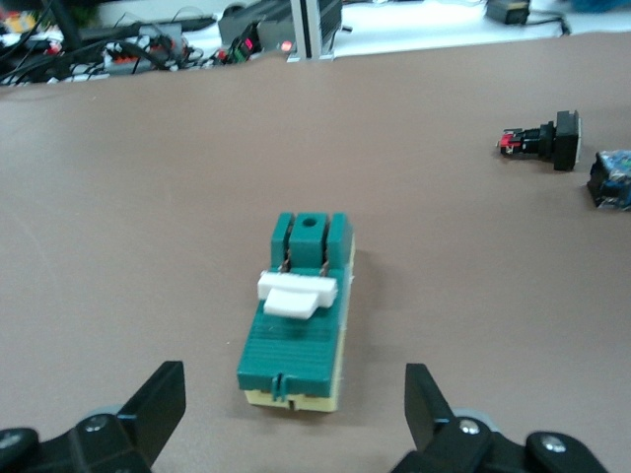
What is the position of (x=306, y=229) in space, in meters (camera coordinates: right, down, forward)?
(-0.007, -0.007, 0.220)

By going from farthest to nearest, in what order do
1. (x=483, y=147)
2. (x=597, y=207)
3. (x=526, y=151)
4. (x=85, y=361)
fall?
(x=483, y=147)
(x=526, y=151)
(x=597, y=207)
(x=85, y=361)

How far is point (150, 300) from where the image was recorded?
0.838 ft

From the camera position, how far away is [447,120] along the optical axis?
423 mm

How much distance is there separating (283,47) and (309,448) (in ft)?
2.441

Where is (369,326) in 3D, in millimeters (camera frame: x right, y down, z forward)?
(29, 50, 220)

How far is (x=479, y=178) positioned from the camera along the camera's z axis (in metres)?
0.327

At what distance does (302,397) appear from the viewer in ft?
0.580

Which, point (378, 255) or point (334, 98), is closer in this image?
point (378, 255)

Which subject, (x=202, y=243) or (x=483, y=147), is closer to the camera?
(x=202, y=243)

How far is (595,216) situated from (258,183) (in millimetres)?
272

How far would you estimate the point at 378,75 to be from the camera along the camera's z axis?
571 millimetres

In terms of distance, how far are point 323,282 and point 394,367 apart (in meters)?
0.059

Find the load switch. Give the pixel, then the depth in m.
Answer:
(296, 321), 0.191 m

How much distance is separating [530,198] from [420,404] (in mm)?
234

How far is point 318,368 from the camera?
0.562ft

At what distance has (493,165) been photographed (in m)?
0.341

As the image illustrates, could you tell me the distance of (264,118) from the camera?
1.582ft
